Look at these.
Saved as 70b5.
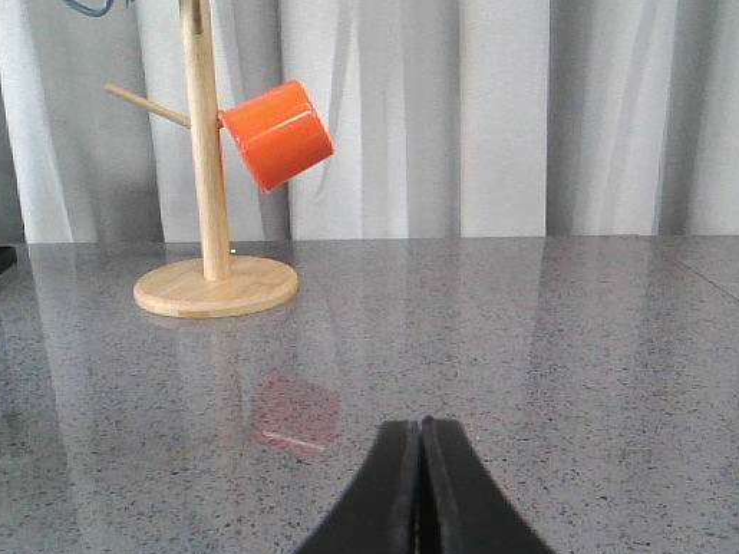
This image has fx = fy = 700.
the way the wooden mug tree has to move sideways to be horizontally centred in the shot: right.
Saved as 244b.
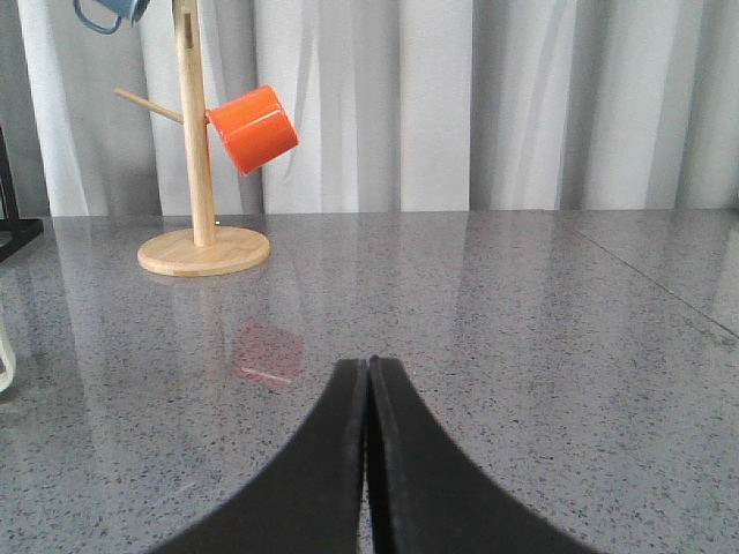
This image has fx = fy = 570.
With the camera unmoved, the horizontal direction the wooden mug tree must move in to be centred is right.
